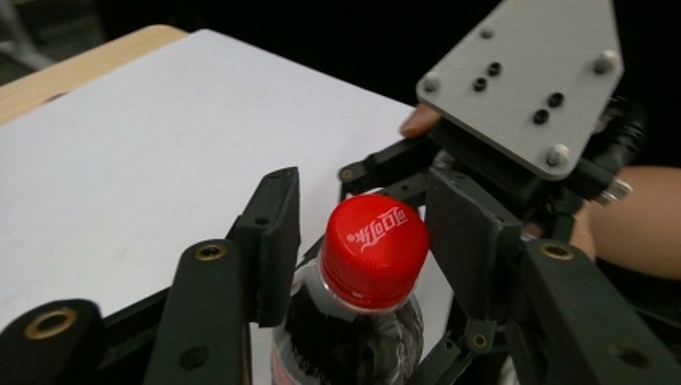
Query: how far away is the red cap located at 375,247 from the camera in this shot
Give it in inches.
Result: 3.5 in.
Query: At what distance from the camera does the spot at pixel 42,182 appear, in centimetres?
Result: 32.6 cm.
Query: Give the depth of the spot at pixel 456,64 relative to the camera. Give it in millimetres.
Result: 131 mm.
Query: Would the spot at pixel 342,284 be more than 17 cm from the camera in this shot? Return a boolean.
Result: False
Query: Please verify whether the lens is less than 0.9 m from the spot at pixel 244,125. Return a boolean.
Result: True
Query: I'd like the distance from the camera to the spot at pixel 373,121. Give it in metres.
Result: 0.481 m.
